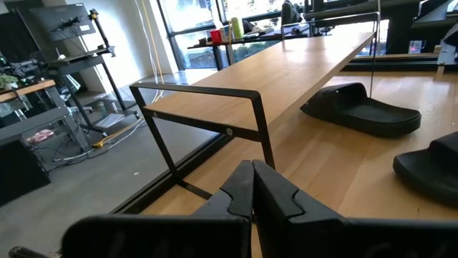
**Question:** How long is a straight line from the fingertips to the slide at <340, 104>?
**Answer:** 42.5 centimeters

